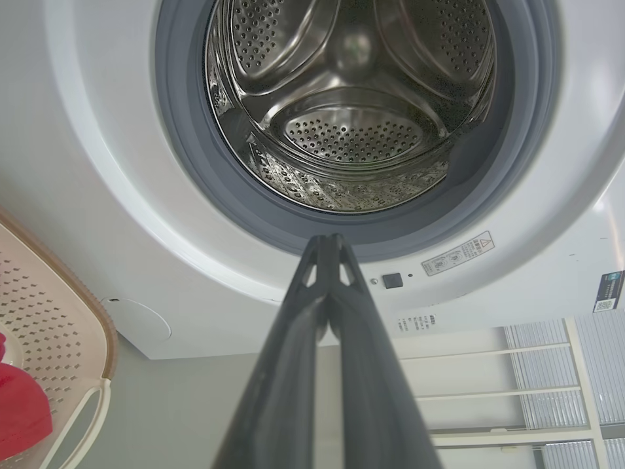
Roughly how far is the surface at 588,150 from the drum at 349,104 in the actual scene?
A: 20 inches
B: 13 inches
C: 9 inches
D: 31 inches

A

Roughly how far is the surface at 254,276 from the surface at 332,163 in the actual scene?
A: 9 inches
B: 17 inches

B

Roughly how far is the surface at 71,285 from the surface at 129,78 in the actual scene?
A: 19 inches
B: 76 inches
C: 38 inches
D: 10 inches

D

